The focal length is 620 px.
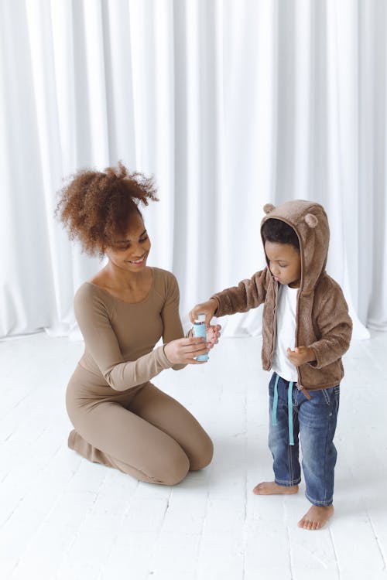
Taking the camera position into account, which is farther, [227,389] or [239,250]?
[239,250]

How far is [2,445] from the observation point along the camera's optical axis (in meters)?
2.34

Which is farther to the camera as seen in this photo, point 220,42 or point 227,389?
point 220,42

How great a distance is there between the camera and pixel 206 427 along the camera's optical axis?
246 centimetres

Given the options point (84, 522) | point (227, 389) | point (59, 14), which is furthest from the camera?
point (59, 14)

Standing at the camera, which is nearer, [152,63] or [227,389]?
[227,389]

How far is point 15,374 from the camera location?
10.3 ft

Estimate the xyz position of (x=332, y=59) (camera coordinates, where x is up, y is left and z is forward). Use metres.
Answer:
(1.32, -0.80, 3.53)

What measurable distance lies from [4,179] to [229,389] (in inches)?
75.9

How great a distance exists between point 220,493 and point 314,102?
2.48 meters

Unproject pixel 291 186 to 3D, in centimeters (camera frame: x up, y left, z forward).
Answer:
(62, -59, 371)

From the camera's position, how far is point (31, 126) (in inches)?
147

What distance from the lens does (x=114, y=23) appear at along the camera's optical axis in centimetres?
351

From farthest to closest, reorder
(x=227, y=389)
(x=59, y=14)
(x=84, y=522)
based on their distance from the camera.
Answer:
(x=59, y=14) > (x=227, y=389) > (x=84, y=522)

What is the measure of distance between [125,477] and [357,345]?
1.81m

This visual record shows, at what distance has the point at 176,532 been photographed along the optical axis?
1760 millimetres

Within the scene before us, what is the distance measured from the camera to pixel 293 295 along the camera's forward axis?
5.74 ft

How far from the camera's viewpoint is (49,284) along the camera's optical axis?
3.92 meters

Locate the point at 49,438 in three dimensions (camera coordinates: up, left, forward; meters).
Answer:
(-0.58, 0.56, 2.39)

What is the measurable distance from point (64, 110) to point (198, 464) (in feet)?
7.65

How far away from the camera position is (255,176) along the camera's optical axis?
3648mm

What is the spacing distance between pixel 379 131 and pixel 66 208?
7.95 ft

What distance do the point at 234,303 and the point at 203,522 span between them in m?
0.66
